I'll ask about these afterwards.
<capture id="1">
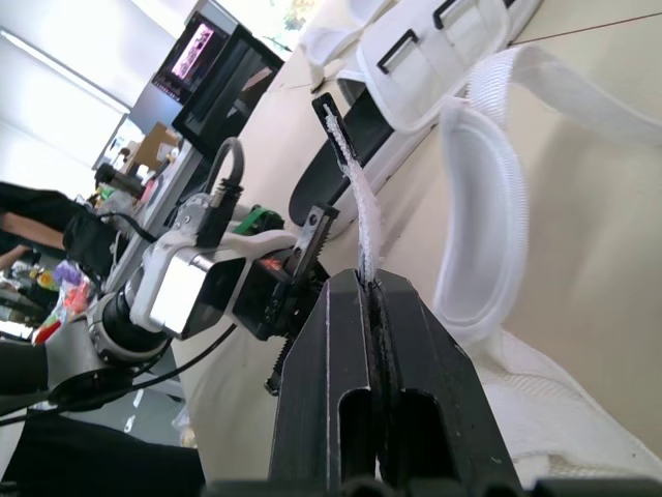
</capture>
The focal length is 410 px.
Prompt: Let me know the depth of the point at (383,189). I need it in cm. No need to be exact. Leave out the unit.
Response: 31

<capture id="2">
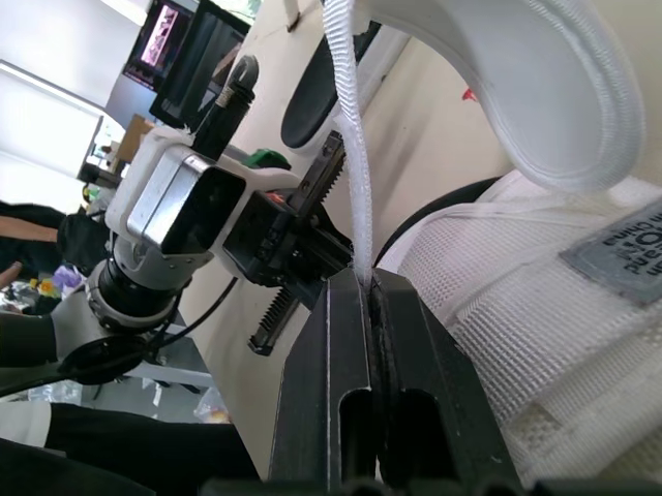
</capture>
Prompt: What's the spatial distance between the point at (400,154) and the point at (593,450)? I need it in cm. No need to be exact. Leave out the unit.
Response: 21

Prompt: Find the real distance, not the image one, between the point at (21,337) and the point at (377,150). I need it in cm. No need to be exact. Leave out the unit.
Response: 30

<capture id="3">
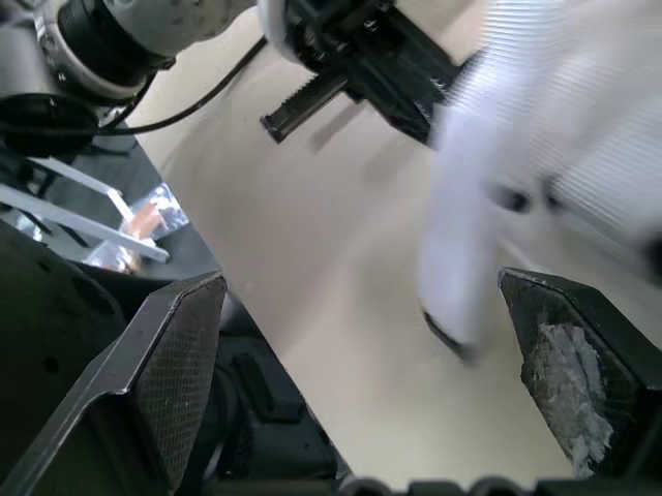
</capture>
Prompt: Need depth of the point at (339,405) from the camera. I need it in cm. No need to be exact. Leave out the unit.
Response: 17

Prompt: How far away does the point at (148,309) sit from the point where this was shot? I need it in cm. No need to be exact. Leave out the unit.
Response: 8

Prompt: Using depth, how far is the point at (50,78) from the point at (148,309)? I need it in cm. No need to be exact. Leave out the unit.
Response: 23

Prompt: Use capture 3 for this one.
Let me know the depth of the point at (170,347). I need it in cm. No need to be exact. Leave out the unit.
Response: 7

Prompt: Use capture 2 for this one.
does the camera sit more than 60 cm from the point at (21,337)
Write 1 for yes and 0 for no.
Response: 0

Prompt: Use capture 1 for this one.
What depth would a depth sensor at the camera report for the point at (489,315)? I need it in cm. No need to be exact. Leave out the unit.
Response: 12

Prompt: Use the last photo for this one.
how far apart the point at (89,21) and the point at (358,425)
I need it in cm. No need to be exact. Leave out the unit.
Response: 24

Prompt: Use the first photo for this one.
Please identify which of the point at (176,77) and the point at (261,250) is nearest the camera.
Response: point at (261,250)

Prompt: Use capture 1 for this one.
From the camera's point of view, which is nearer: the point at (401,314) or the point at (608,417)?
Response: point at (401,314)

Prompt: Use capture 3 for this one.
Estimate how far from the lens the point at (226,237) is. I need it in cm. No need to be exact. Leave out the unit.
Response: 25

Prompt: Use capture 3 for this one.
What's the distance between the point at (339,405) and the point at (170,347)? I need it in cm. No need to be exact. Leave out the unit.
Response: 12

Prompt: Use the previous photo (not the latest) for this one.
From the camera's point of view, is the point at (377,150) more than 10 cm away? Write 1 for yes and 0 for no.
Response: 1

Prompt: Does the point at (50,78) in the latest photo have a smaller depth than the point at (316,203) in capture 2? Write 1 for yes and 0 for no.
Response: 0

